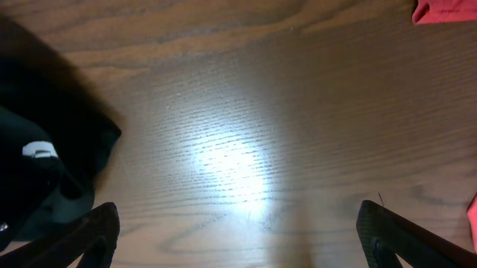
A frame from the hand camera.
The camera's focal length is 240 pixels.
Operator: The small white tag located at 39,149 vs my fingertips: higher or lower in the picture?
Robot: Higher.
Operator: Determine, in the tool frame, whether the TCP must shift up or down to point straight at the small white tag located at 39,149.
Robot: Down.
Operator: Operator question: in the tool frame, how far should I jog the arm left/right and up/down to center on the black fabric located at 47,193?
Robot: 19.0 centimetres left, 8.4 centimetres down.
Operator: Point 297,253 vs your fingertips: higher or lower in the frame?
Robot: Lower.
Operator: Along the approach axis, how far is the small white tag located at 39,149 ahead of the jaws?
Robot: Approximately 13.2 centimetres.
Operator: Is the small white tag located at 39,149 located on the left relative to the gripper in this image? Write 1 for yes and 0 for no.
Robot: 1
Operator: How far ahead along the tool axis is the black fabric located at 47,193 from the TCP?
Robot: Approximately 12.0 centimetres.
